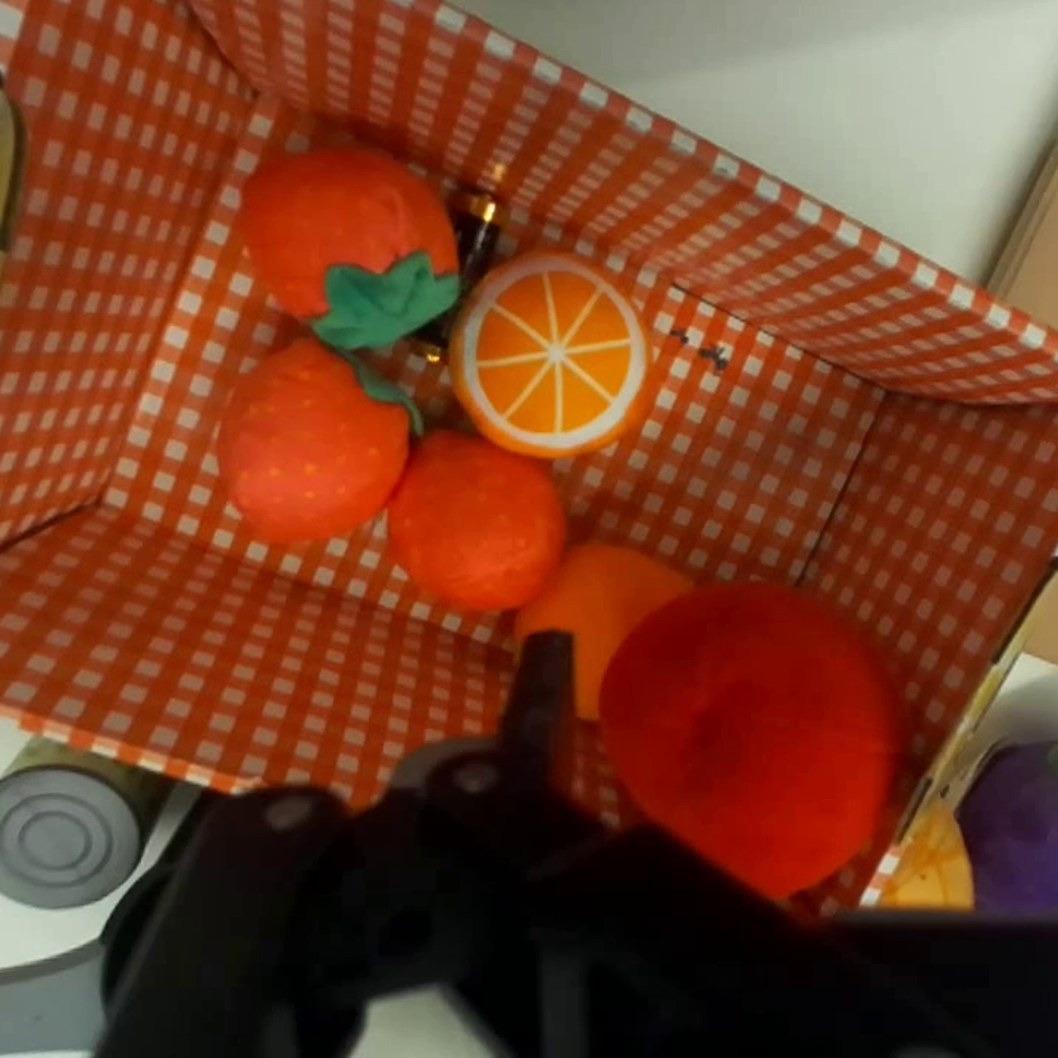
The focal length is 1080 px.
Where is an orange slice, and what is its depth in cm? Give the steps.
Location: (547, 357)
Endpoints: (526, 254), (570, 453)
Size in pixels = √((570 - 526)² + (453 - 254)²) = 204 px
Actual size ≈ 5.4 cm
Distance = focal length × actual size / size in pixels = 1080 × 5.4 / 204 = 28.6 cm
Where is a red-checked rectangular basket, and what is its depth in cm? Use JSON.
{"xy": [873, 468], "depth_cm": 34.1}
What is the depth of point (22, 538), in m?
0.28
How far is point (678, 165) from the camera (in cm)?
23.4
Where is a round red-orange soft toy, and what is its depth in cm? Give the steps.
Location: (748, 695)
Endpoints: (628, 637), (882, 811)
Size in pixels = √((882 - 628)² + (811 - 637)²) = 308 px
Actual size ≈ 7.5 cm
Distance = focal length × actual size / size in pixels = 1080 × 7.5 / 308 = 26.3 cm
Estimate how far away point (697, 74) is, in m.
0.32
